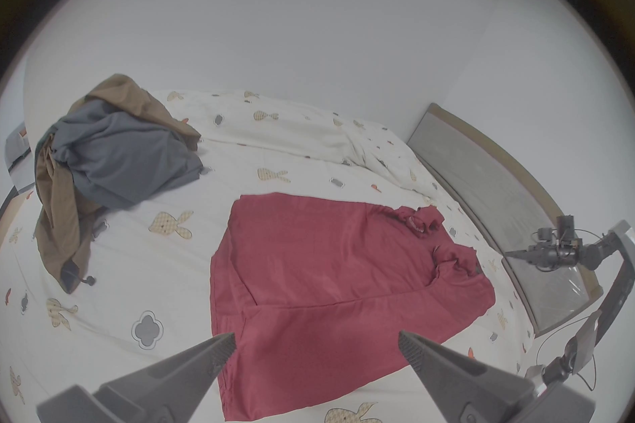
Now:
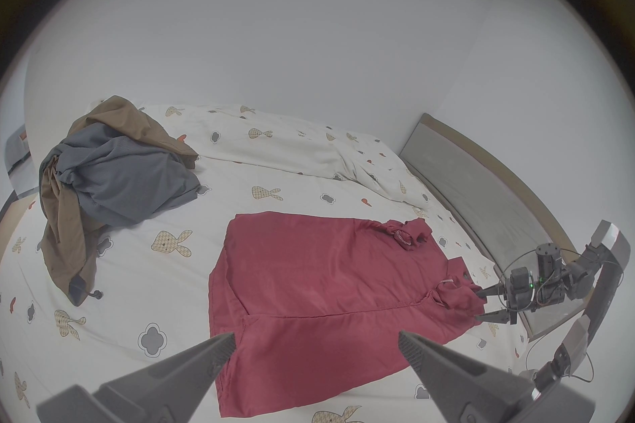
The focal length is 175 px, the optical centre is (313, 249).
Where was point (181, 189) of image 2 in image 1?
[182, 169]
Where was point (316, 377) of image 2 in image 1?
[330, 371]
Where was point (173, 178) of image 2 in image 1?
[174, 157]
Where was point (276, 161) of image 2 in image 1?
[282, 143]
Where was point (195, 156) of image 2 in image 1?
[198, 137]
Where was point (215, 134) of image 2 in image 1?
[219, 117]
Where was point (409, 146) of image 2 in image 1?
[416, 136]
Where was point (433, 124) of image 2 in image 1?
[441, 114]
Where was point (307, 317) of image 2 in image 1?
[319, 304]
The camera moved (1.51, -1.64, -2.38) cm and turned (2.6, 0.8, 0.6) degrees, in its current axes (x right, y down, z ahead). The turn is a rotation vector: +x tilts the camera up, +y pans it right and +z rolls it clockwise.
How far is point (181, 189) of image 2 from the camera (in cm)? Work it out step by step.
Same point in image 1: (182, 169)
Lens distortion: too large to triangulate
Depth ≈ 31.9 cm
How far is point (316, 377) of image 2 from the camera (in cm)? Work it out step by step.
Same point in image 1: (330, 371)
Lens distortion: too large to triangulate
Depth ≈ 19.5 cm
